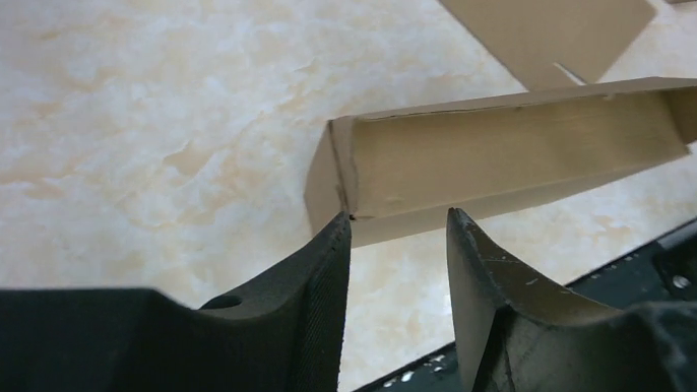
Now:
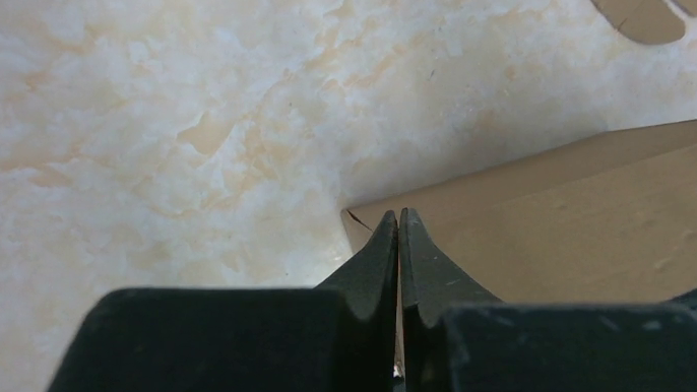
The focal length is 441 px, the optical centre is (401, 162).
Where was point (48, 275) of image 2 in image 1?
[22, 280]
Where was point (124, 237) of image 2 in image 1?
[102, 246]
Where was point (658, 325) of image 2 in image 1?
on the gripper
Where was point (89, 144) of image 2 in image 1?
[84, 163]
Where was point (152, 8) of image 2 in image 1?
[155, 60]
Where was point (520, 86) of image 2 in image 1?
hidden
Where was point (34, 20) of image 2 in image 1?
[54, 64]
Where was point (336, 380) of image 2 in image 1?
on the gripper
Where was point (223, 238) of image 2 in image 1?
[194, 249]
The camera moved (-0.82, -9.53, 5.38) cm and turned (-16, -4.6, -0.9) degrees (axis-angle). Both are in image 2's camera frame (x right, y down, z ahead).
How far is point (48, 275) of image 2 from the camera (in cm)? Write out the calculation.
In image 1: (22, 280)
Lens distortion: small
Corrected for the turn = (22, 280) rotated by (16, 4.6, 0.9) degrees = (89, 146)
Shift in y = 146 - 275 = -129 px
Pixels from centre = 146 - 162 = -16 px
Depth = (focal length × move down - pixels from centre × move ahead) / shift = (441 × (-9.53) - (-16) × 5.38) / (-129) = (-4202.73 - (-86.08)) / (-129) = -4116.65 / (-129) = 31.9 cm
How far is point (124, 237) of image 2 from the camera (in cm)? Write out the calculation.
In image 1: (102, 246)
Lens distortion: small
Corrected for the turn = (102, 246) rotated by (16, 4.6, 0.9) degrees = (154, 116)
Shift in y = 116 - 237 = -121 px
Pixels from centre = 116 - 162 = -46 px
Depth = (focal length × move down - pixels from centre × move ahead) / shift = (441 × (-9.53) - (-46) × 5.38) / (-121) = (-4202.73 - (-247.48)) / (-121) = -3955.25 / (-121) = 32.7 cm
